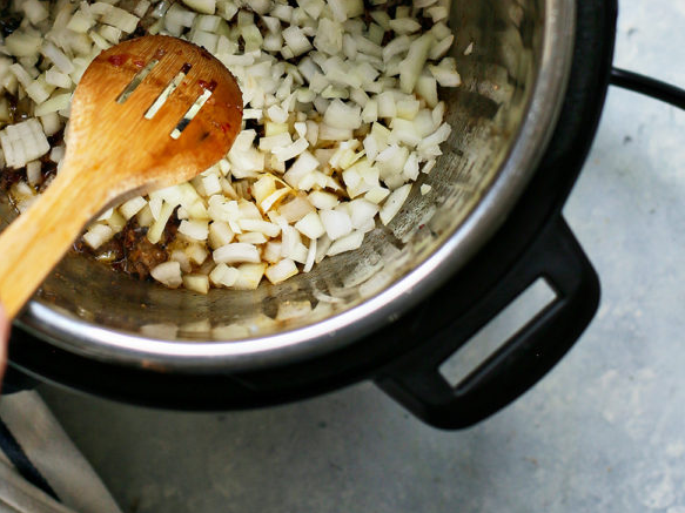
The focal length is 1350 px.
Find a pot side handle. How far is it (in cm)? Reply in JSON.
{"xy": [512, 352], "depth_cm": 46.7}
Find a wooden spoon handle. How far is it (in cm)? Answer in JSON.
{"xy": [0, 269], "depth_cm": 39.5}
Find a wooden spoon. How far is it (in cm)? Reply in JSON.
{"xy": [98, 169], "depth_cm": 45.3}
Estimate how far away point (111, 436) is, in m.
0.572
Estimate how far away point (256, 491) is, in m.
0.573
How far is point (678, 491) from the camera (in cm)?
57.4
